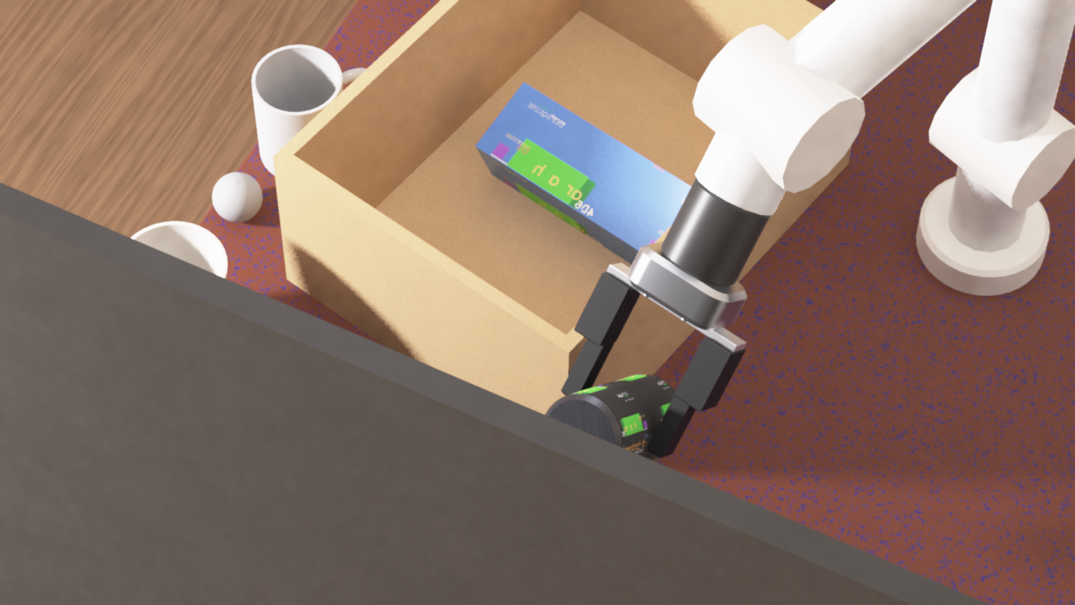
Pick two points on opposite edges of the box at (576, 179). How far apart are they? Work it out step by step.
Actual size ≈ 8.4 cm
Opposite edges: (554, 214), (606, 134)
Apparent size = √((606 − 554)² + (214 − 134)²) = 95 px
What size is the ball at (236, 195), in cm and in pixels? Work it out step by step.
Actual size ≈ 4.2 cm
Opposite edges: (226, 175), (248, 219)
Apparent size = √((248 − 226)² + (219 − 175)²) = 49 px
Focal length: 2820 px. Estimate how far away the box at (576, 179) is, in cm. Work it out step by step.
Depth = focal length × actual size / apparent size = 2820 × 8.4 / 95 = 249.3 cm
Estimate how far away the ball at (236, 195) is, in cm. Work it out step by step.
Depth = focal length × actual size / apparent size = 2820 × 4.2 / 49 = 241.7 cm
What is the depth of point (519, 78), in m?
2.51
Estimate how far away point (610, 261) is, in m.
2.40
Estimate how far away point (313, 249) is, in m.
2.31
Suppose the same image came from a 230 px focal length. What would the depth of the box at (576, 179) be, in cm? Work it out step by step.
Depth = focal length × actual size / apparent size = 230 × 8.4 / 95 = 20.3 cm
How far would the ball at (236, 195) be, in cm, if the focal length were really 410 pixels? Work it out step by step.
Depth = focal length × actual size / apparent size = 410 × 4.2 / 49 = 35.1 cm
